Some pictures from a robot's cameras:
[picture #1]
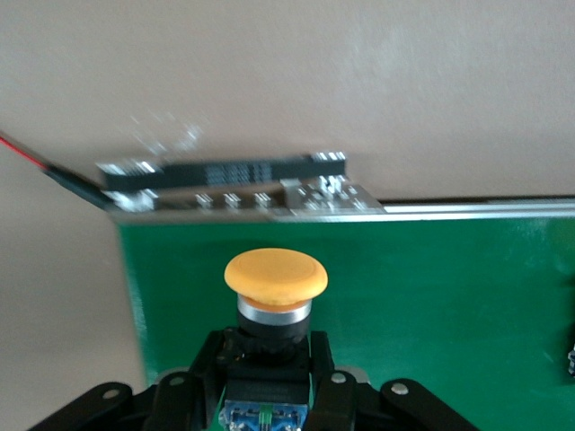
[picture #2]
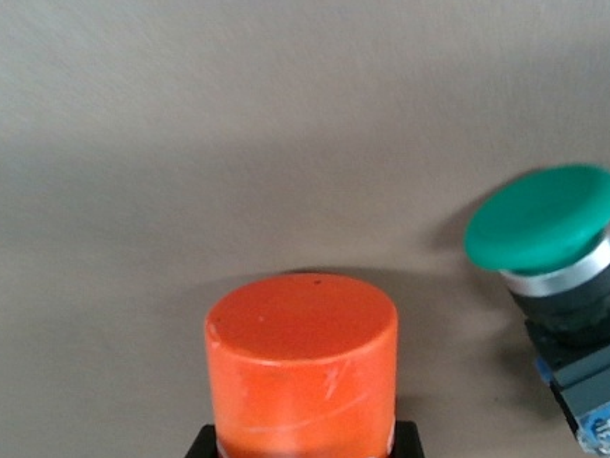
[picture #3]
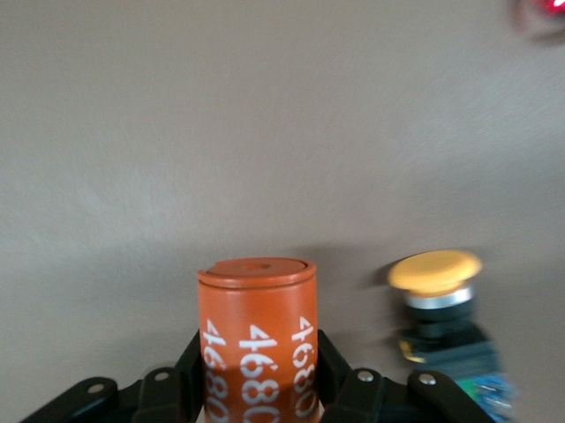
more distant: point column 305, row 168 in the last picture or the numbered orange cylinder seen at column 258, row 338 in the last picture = Point column 305, row 168 in the last picture
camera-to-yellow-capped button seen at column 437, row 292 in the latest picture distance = 6.1 inches
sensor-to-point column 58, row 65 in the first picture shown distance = 8.1 inches
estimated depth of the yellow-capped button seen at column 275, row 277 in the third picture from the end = 5.1 inches
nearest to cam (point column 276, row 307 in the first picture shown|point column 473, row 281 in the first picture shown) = Point column 276, row 307 in the first picture shown
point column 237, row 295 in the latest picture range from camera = 4.3 inches
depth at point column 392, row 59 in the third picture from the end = 8.4 inches
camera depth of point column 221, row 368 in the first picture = 5.4 inches
